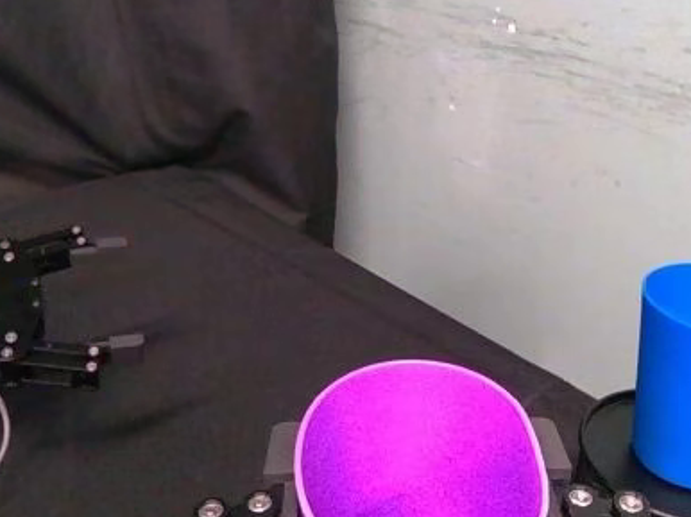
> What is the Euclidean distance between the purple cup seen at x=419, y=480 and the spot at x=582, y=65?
around 65.3 centimeters
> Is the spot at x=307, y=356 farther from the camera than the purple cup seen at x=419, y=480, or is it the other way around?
the spot at x=307, y=356
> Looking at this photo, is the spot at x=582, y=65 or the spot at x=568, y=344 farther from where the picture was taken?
the spot at x=568, y=344
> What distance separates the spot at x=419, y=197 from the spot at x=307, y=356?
around 50.3 centimeters
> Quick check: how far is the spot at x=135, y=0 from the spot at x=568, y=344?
around 64.0 centimeters
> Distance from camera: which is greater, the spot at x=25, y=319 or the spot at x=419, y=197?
the spot at x=419, y=197
